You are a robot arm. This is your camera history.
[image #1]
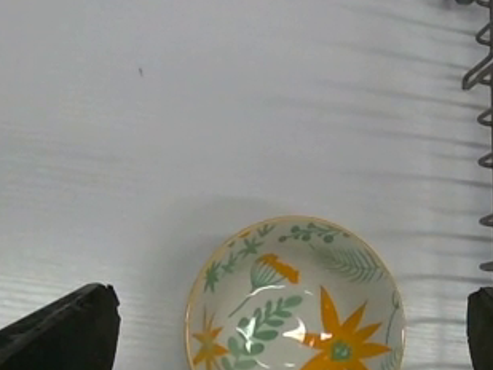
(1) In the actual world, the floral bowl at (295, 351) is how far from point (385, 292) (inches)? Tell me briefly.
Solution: Roughly 2.6 in.
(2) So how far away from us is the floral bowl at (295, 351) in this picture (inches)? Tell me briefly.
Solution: The floral bowl at (295, 351) sits about 14.4 in away.
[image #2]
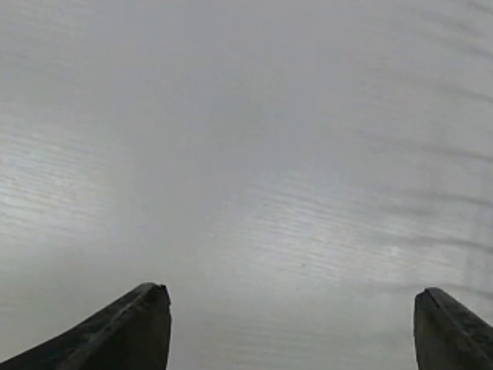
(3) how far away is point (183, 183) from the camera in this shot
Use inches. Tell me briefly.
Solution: I'd estimate 13.5 in.
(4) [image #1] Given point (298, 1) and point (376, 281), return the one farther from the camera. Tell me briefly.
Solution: Point (298, 1) is farther.
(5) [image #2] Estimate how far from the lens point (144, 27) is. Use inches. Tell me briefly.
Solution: I'd estimate 13.6 in.
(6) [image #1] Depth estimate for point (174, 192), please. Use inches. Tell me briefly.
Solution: Looks like 15.3 in.
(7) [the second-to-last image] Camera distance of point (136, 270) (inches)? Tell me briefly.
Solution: Point (136, 270) sits about 14.6 in away.
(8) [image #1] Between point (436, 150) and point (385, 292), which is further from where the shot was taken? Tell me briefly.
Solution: I think point (436, 150).
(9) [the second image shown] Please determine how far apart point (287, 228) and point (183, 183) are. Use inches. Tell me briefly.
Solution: It comes to 2.5 in.
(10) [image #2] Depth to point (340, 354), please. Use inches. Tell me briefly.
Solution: 14.1 in, roughly.
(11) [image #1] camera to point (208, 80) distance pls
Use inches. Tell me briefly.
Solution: The depth is 16.2 in.
